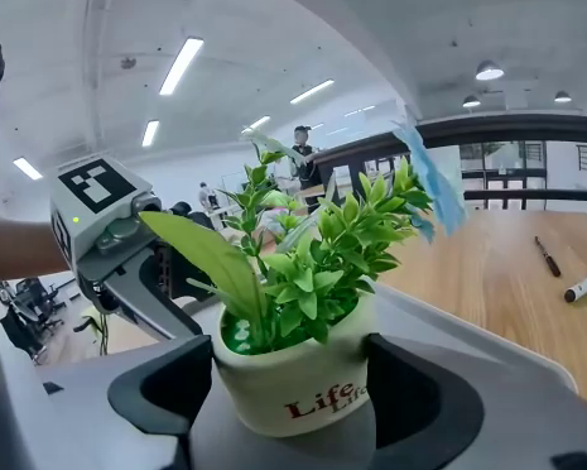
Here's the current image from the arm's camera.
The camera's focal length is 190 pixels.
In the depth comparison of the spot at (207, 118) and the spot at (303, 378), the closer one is the spot at (303, 378).
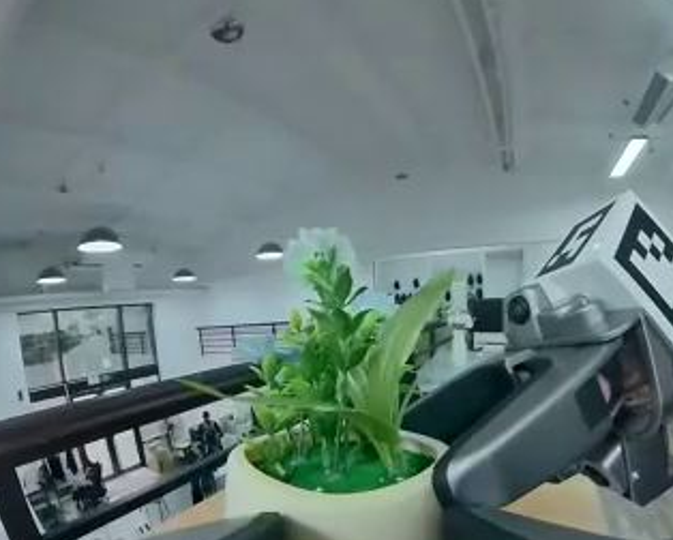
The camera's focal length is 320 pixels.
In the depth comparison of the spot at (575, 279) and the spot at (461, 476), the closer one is the spot at (461, 476).
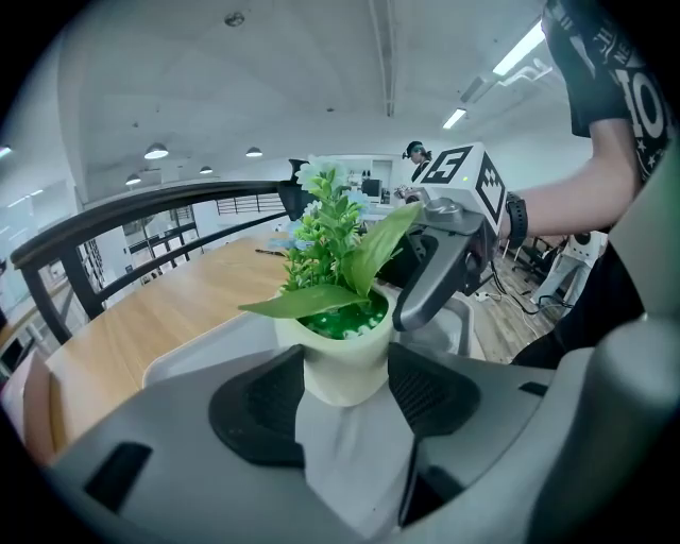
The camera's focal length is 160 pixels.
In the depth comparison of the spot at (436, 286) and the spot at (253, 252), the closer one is the spot at (436, 286).
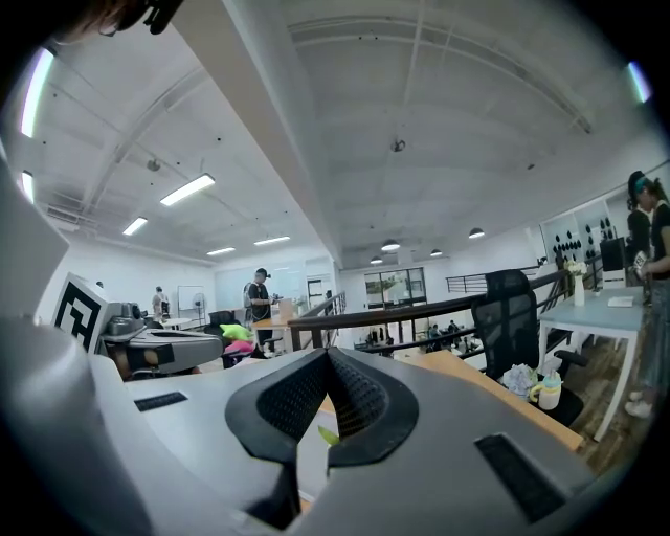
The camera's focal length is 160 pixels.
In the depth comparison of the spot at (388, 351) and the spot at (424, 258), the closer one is the spot at (388, 351).
